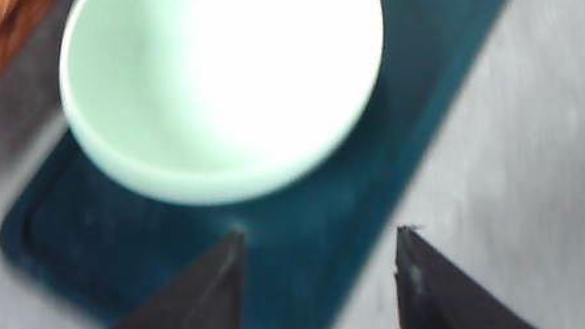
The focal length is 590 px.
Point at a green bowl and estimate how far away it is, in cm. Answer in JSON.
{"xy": [221, 52], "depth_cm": 29.3}
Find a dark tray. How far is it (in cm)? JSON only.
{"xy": [102, 244], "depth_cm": 27.8}
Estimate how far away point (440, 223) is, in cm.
26.2
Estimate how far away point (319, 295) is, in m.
0.26
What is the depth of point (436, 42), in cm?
28.9
